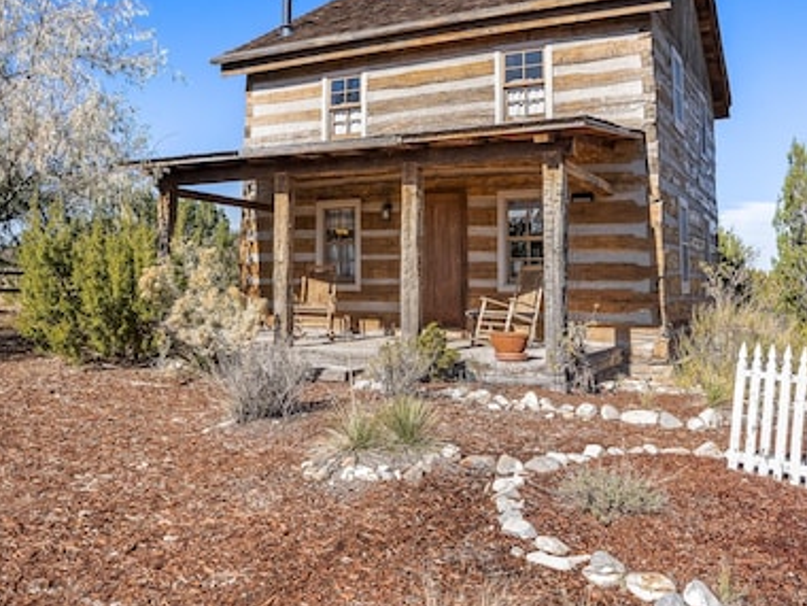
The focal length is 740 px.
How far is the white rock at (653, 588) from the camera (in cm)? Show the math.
Edges: (624, 586), (676, 586)
Actual span ≈ 26.0 cm
Span in pixels = 676 - 624 = 52 px
Distance from the camera = focal length * actual span / span in pixels = 740 * 26.0 / 52 = 370.0 cm
